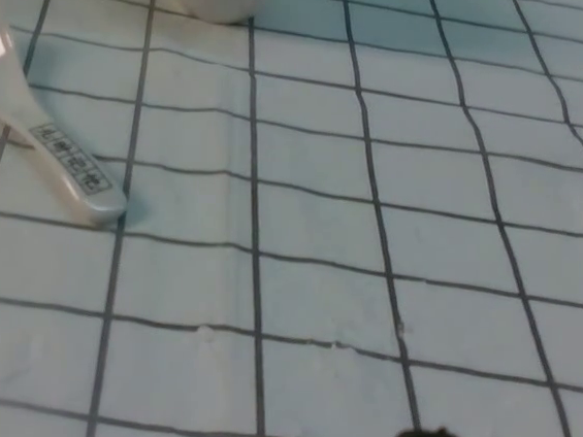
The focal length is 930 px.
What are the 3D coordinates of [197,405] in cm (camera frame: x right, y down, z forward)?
(-2.7, 5.4, 26.4)

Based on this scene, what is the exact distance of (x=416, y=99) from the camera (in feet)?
1.373

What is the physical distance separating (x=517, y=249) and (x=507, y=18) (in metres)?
0.185

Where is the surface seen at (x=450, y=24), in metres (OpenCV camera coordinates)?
(0.077, -0.096, 0.479)

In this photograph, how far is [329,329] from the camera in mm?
300

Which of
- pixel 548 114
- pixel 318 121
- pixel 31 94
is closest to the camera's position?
pixel 31 94

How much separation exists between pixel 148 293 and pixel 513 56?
0.252 m

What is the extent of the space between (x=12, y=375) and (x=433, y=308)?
0.141 metres

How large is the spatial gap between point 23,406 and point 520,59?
0.310 metres

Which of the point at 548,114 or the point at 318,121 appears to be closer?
the point at 318,121

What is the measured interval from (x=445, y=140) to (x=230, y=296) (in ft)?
0.458

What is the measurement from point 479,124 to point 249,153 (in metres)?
0.110

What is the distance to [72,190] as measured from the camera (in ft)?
1.027

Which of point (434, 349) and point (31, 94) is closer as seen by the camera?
point (434, 349)

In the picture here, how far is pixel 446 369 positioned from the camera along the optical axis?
0.980ft

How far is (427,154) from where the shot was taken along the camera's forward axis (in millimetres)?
388

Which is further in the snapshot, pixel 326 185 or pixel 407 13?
pixel 407 13

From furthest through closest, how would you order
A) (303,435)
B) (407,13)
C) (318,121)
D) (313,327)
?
1. (407,13)
2. (318,121)
3. (313,327)
4. (303,435)

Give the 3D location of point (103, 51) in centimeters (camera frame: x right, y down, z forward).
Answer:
(-7.9, -7.1, 39.4)

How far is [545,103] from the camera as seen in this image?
43.9cm

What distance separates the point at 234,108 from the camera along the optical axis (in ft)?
1.254

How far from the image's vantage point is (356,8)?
0.470 metres

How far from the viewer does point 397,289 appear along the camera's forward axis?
32.3 centimetres
